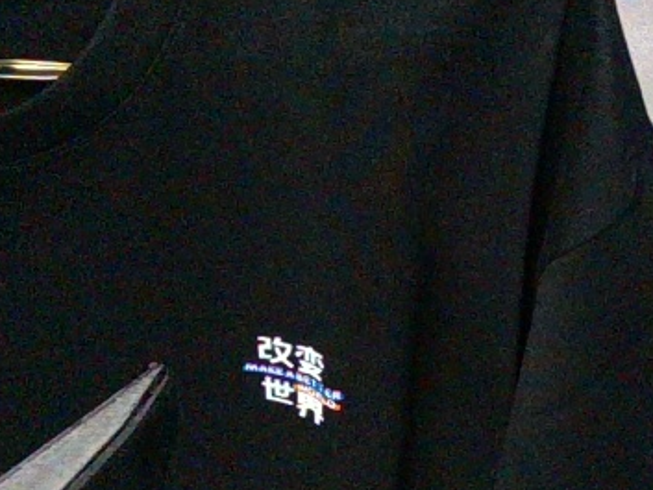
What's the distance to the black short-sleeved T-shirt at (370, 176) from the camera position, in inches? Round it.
11 inches
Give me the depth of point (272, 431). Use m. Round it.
0.32 meters
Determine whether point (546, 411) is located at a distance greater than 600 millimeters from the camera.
no
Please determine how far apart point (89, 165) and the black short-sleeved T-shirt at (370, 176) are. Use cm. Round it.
10 centimeters
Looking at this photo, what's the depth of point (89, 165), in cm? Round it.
26 centimeters
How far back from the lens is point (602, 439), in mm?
280 millimeters
